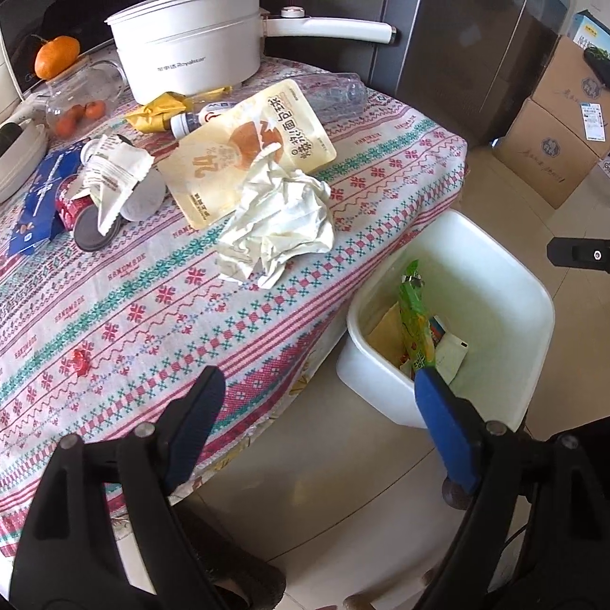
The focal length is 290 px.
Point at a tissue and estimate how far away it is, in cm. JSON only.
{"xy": [280, 221], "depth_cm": 19.3}
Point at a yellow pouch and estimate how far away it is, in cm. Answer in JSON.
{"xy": [209, 163], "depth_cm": 22.7}
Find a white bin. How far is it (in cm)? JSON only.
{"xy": [486, 297], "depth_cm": 37.0}
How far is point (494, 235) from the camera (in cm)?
66.3
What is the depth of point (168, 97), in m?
0.234
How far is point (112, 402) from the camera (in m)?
0.158
